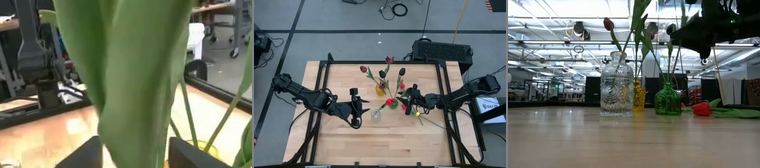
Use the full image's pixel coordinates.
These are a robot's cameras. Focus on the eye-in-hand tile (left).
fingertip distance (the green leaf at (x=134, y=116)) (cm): 2
